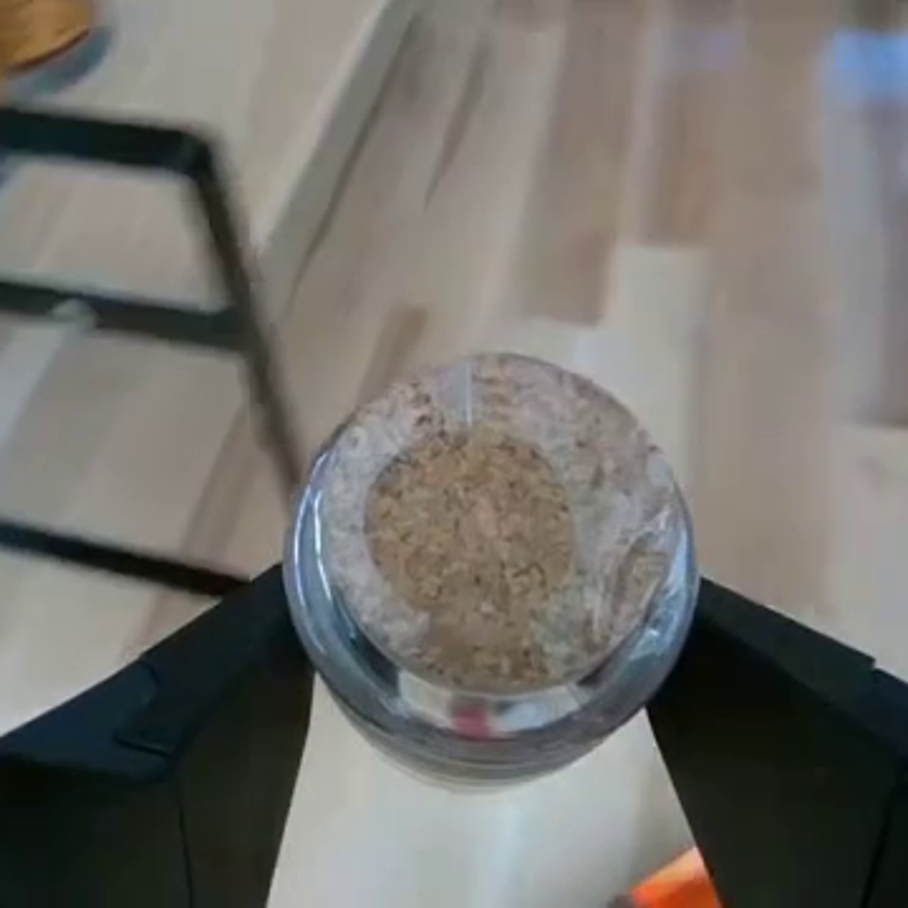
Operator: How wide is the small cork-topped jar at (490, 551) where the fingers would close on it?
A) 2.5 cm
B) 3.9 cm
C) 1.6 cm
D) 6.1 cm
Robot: B) 3.9 cm
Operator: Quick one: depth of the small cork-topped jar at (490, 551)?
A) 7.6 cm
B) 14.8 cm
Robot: A) 7.6 cm
